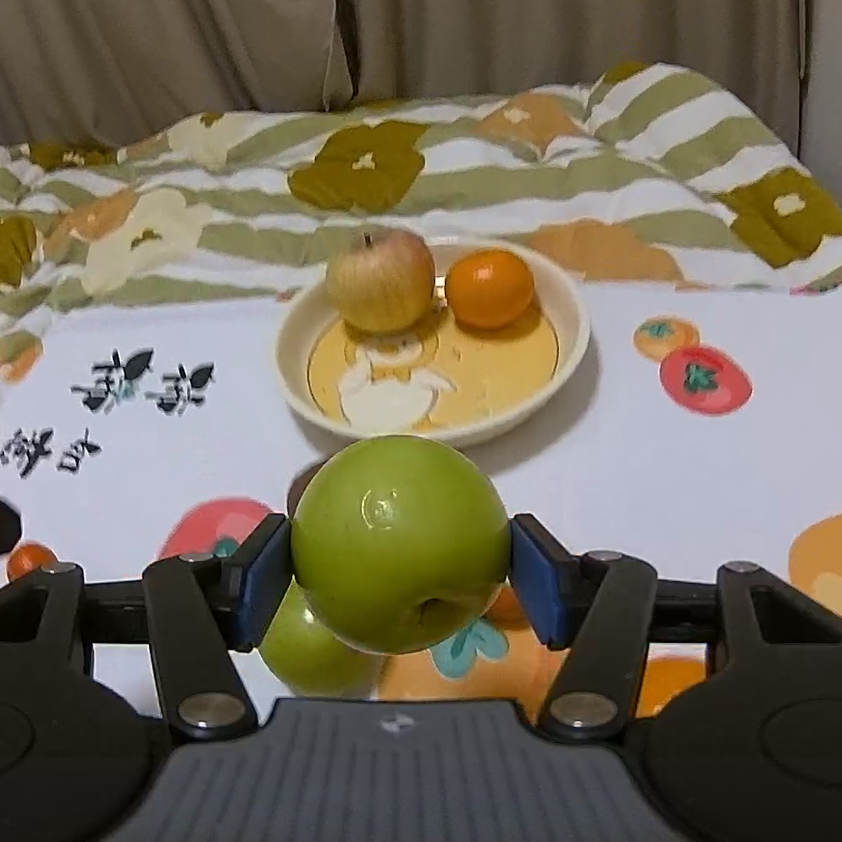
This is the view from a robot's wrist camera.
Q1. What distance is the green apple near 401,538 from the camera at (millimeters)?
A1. ~118 mm

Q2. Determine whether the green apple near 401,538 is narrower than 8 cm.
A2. yes

